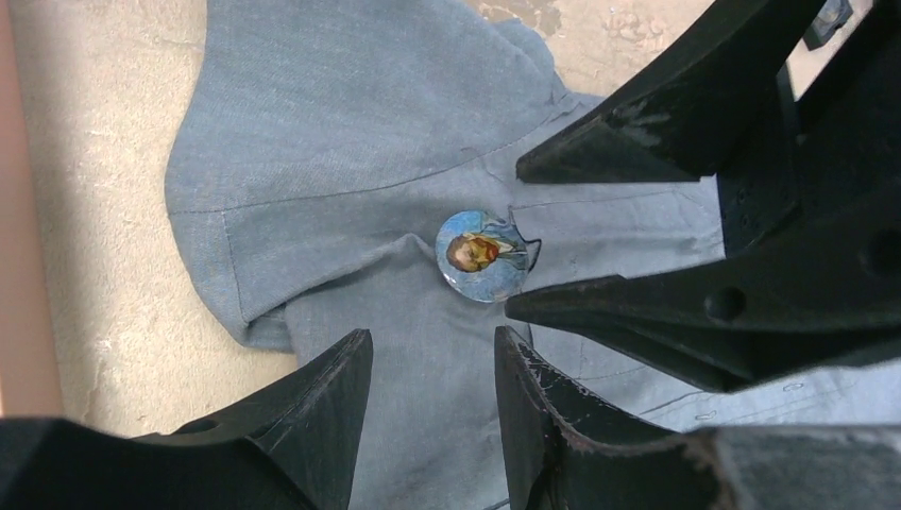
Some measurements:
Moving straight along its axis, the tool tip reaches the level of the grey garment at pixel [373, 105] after 3.8 inches.
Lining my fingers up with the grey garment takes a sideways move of 1.1 inches left.
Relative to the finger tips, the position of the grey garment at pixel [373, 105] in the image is higher.
